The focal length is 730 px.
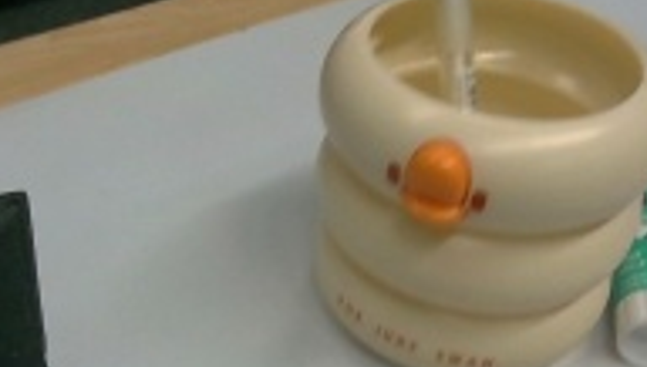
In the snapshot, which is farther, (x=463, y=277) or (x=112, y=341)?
(x=112, y=341)

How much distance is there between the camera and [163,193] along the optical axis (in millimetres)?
306

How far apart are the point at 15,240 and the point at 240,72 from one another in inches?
12.15

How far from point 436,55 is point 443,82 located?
0.72 inches

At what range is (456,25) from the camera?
0.23 metres

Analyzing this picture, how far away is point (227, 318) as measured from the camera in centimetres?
25.5

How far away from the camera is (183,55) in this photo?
394 mm

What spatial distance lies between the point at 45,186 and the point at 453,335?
0.18m

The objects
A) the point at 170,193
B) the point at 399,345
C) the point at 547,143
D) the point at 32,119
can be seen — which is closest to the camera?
the point at 547,143

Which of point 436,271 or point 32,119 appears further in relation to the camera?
point 32,119

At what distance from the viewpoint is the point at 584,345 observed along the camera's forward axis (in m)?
0.25

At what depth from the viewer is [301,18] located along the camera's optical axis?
0.43 meters

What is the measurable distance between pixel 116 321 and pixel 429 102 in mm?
137

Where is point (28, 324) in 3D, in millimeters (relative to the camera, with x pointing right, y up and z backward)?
(-33, -16, -82)

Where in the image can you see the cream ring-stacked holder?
[493,176]

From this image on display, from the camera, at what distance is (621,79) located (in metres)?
0.22

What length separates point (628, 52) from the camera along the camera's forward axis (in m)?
0.21

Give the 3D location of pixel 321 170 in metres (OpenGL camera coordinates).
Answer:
(0.000, 0.004, -0.230)
